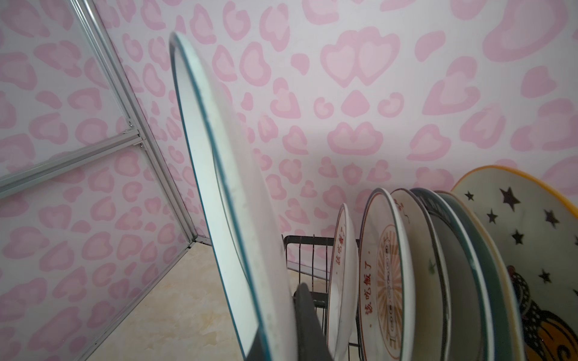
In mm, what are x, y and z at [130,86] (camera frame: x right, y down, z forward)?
(-426, -242, 547)

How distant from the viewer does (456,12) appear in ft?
0.867

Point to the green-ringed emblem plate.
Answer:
[231,187]

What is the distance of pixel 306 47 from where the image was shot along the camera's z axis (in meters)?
0.352

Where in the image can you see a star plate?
(531, 225)

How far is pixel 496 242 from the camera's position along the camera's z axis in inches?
8.20

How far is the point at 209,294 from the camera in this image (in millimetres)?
570

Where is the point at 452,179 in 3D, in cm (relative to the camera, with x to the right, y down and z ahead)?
(29.2, -0.3, 35.5)

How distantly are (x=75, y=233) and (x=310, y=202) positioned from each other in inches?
23.29

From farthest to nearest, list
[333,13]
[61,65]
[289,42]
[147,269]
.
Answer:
[147,269] > [61,65] > [289,42] > [333,13]

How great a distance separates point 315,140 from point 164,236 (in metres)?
0.633

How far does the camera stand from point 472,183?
231 millimetres

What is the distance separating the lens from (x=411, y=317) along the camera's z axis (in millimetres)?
142

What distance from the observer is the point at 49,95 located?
0.442 m

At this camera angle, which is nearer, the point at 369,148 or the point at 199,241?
the point at 369,148

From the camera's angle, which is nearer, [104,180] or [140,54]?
[140,54]

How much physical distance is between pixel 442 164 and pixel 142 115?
740 millimetres

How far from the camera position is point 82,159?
475mm

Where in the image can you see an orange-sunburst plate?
[387, 274]

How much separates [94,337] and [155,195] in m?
0.390
